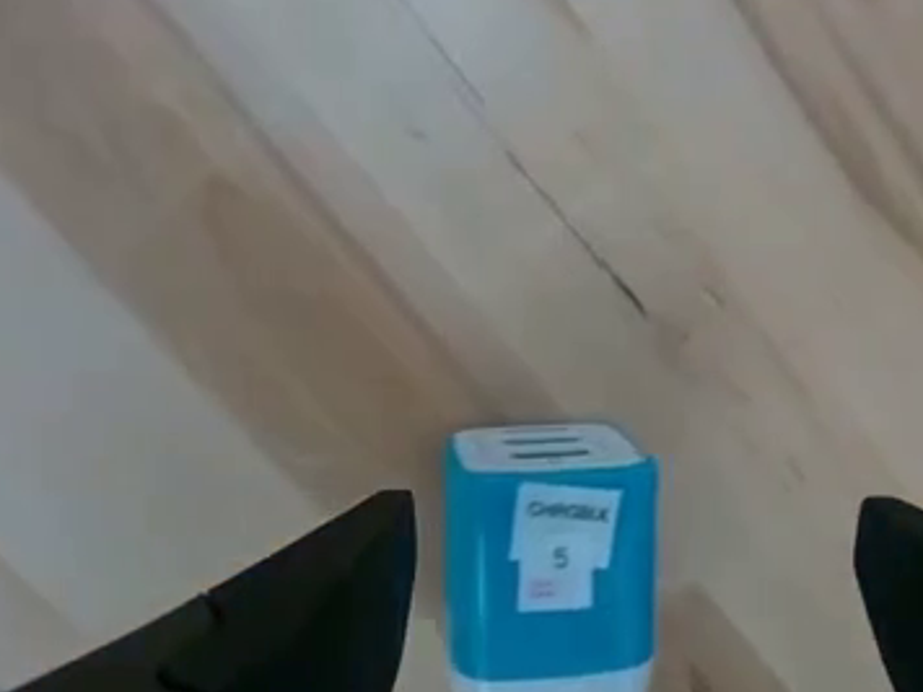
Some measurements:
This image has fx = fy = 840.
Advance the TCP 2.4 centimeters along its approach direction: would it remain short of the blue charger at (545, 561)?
no
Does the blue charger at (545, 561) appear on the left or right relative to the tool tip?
left
